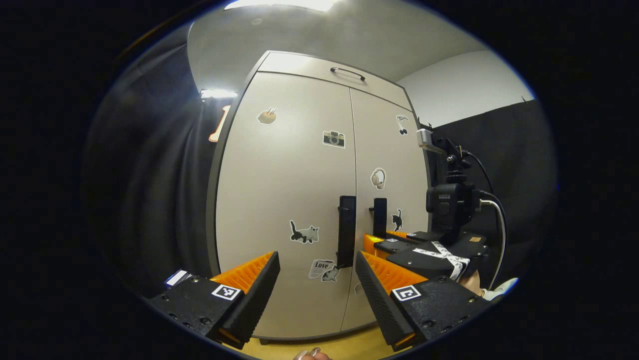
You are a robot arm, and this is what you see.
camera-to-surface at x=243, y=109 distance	10.1 inches
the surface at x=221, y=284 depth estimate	2.7 inches
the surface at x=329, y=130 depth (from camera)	12.2 inches
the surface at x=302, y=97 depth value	12.0 inches
